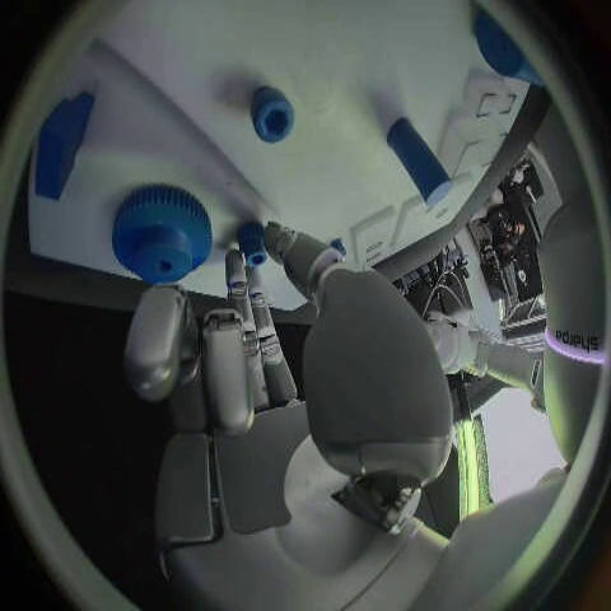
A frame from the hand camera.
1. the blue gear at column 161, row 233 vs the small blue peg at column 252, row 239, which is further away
the small blue peg
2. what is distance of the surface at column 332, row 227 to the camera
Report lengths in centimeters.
15.7 centimeters
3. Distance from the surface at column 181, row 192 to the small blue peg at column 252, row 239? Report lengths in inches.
2.0 inches
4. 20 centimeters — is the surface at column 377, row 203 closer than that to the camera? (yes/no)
yes
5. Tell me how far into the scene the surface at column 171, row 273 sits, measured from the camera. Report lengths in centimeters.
8.7 centimeters
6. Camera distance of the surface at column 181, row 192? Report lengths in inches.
2.7 inches
